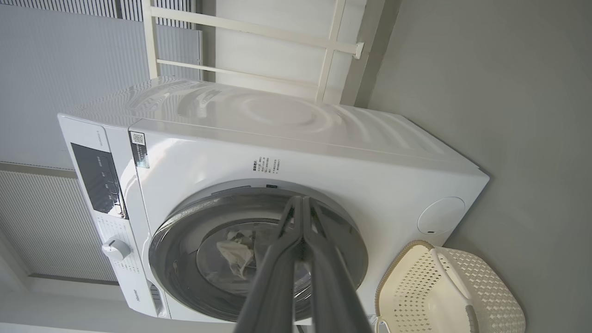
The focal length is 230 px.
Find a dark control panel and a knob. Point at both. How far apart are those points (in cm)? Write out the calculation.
Dark control panel: at (100, 180), depth ≈ 38.3 cm
Knob: at (116, 249), depth ≈ 45.6 cm
Difference across the image ≈ 15.2 cm
Depth difference = 45.6 − 38.3 = 7.3 cm
Distance = √(difference across the image² + depth difference²) = √(15.2² + 7.3²) = 16.9 cm
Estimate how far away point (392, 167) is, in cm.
40.9
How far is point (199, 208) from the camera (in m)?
0.368
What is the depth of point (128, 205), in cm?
40.8
